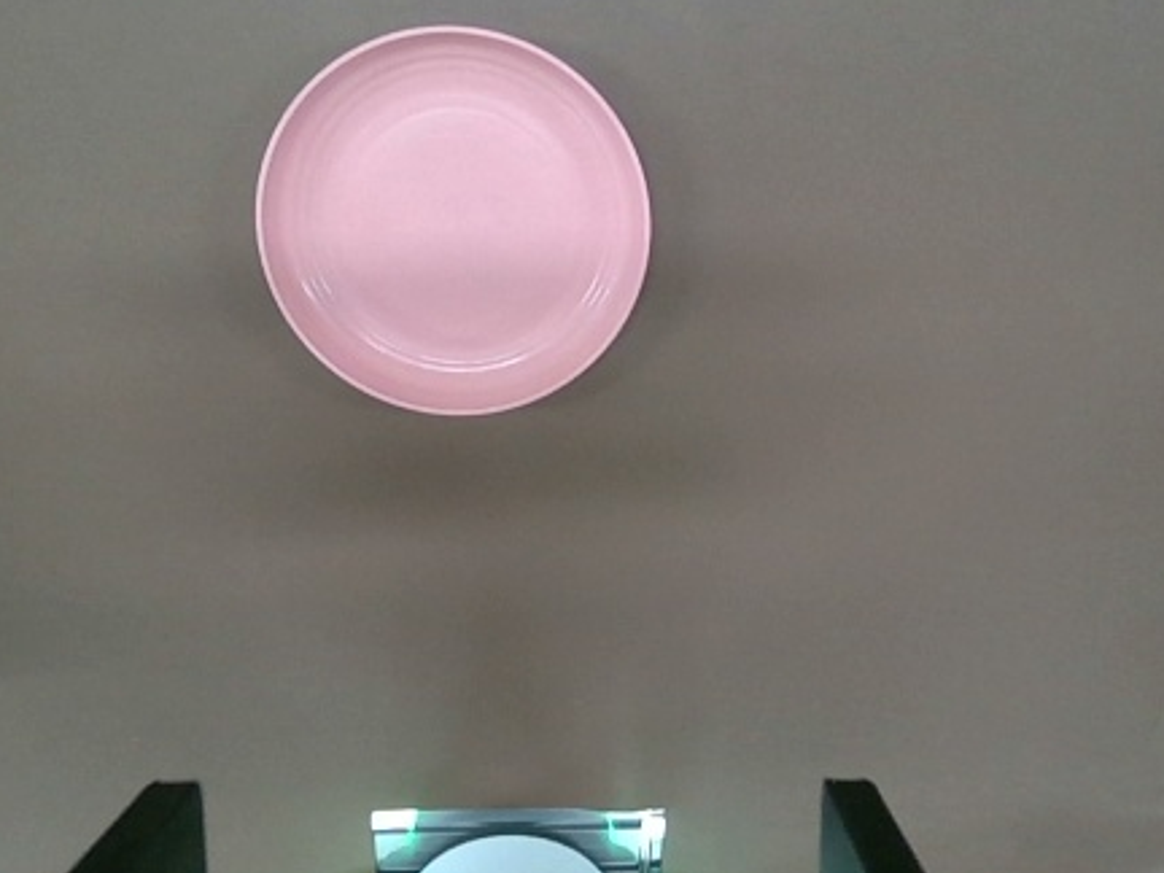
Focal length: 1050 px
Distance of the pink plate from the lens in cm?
54.3 centimetres.
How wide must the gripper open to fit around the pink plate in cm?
19.8 centimetres.
